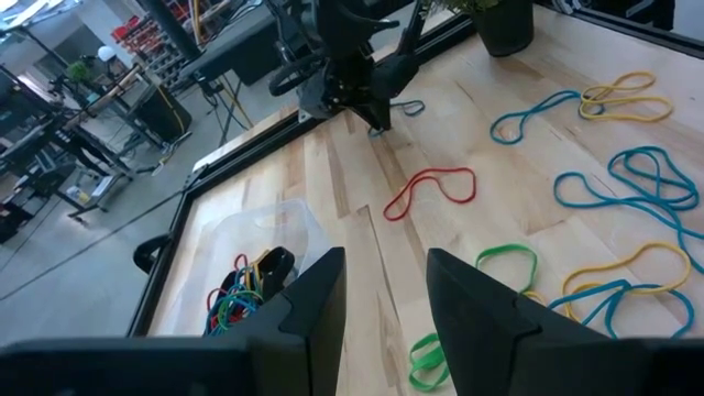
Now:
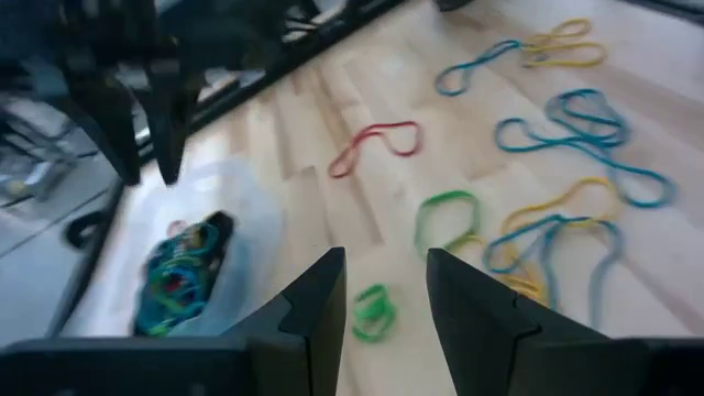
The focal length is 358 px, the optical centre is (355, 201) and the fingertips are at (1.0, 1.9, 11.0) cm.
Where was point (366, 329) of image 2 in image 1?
[422, 379]
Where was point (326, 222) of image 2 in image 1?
[382, 264]
